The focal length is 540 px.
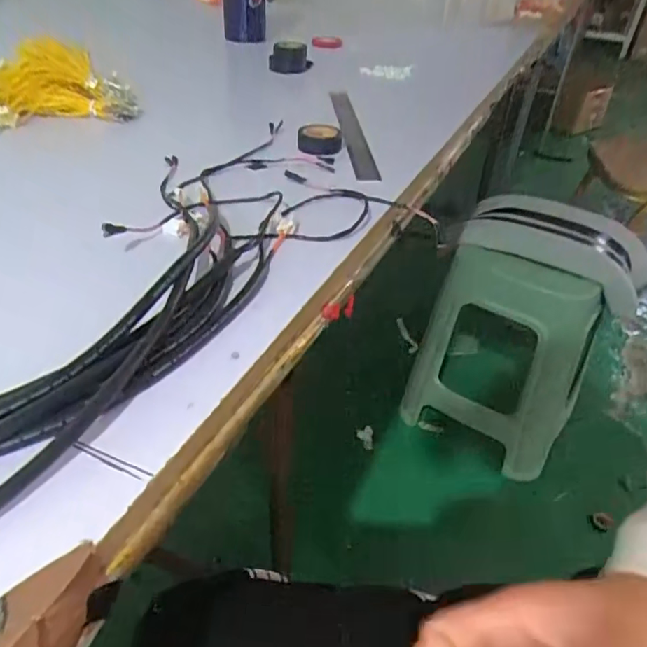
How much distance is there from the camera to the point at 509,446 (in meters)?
1.229

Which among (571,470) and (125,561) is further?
(571,470)

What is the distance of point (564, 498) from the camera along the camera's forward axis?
130.4 cm

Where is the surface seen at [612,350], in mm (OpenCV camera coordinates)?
(864, 81, 1640)

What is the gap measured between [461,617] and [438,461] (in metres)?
1.078

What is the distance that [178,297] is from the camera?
341 millimetres

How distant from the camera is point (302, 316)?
36.6 centimetres

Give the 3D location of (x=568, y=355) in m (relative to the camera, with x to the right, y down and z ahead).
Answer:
(0.493, 0.065, 1.104)

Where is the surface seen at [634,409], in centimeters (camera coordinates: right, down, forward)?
(79.0, 22.0, 139.0)

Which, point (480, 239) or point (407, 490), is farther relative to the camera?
point (407, 490)

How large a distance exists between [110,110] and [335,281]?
1.447 feet

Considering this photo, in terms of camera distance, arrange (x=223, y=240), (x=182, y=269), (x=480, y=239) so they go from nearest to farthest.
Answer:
(x=182, y=269) < (x=223, y=240) < (x=480, y=239)

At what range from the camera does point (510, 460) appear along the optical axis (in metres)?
1.237

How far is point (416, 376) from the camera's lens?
1.252 metres

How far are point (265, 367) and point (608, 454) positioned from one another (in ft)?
4.197

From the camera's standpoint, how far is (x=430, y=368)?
1.216m

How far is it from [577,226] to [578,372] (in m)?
0.323

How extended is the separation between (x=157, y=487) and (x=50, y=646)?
73mm

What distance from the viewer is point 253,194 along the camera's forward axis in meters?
0.499

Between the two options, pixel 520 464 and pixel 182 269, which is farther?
pixel 520 464

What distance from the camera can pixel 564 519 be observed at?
1.314m

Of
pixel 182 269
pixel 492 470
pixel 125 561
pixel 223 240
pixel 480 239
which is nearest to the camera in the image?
pixel 125 561

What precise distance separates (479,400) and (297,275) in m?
0.820
